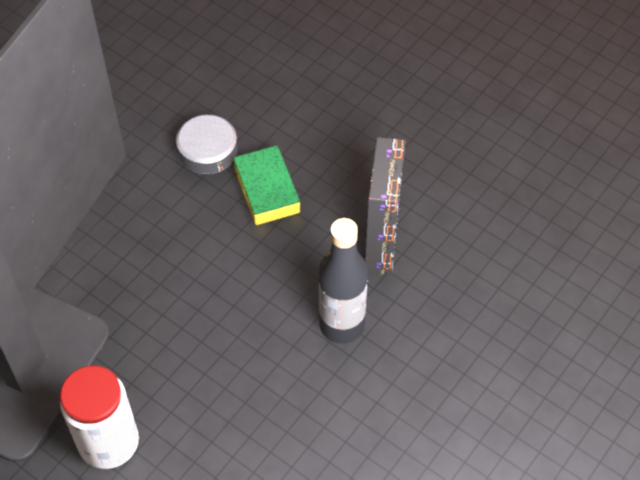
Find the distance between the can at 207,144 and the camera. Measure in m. 1.78 m
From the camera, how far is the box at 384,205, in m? 1.56 m
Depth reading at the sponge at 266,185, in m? 1.75 m
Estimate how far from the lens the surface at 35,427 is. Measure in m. 1.58 m
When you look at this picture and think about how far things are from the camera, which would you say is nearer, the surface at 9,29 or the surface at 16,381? the surface at 16,381
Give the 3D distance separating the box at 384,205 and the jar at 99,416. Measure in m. 0.43 m
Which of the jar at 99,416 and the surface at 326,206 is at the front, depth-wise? the jar at 99,416
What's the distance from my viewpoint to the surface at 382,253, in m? 1.66 m
